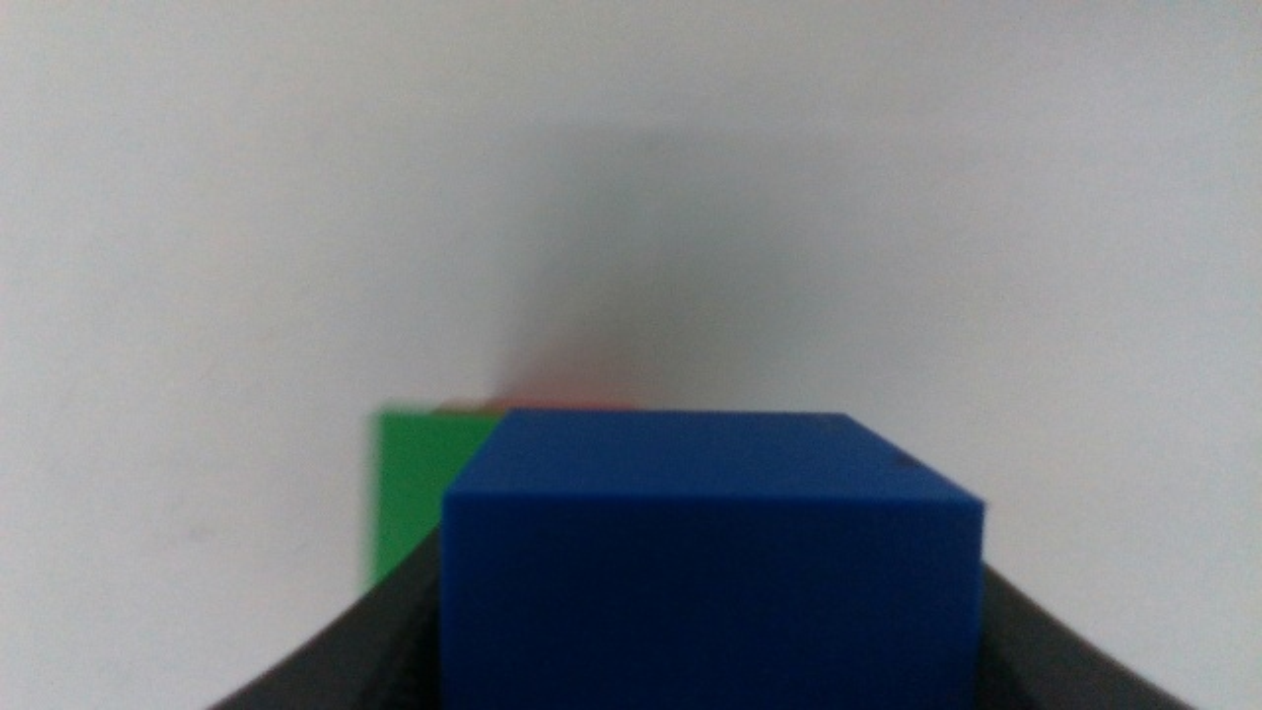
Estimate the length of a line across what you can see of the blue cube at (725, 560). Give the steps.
Actual span ≈ 6.6 cm
Edges: (442, 560), (981, 560)
Apparent span = 981 - 442 = 539 px
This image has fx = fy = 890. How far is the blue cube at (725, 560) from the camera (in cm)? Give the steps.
Distance = focal length · actual span / apparent span = 890 · 6.6 / 539 = 10.9 cm
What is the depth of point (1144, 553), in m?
0.28
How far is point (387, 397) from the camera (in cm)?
29.3
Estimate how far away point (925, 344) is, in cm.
28.8
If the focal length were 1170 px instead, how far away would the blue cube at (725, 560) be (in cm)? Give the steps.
Distance = focal length · actual span / apparent span = 1170 · 6.6 / 539 = 14.3 cm
